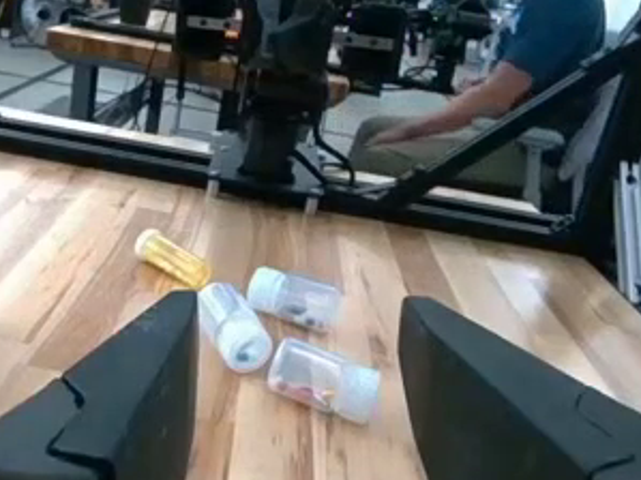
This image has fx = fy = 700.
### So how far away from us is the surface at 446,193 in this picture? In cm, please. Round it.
83 cm

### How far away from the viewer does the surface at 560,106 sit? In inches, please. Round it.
29 in

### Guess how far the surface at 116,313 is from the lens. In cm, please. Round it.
47 cm

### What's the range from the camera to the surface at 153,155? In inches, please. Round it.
31 in

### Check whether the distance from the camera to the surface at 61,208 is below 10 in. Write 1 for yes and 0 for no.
0

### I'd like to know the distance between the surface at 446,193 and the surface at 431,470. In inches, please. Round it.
29 in

